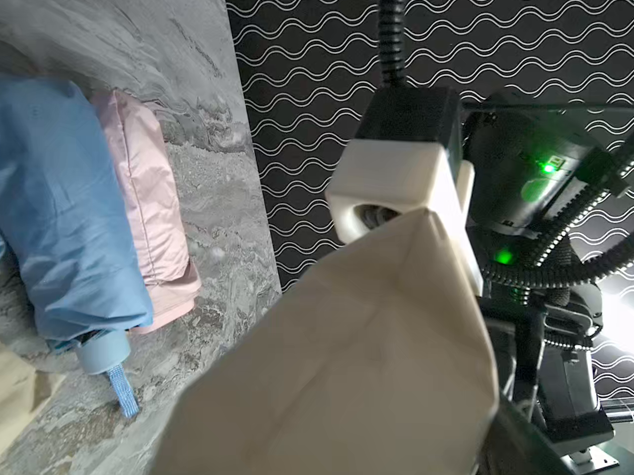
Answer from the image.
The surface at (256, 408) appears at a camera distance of 0.069 m.
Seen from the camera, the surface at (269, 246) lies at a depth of 0.706 m.
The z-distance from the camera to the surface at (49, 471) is 0.269 m.
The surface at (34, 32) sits 0.271 m from the camera.
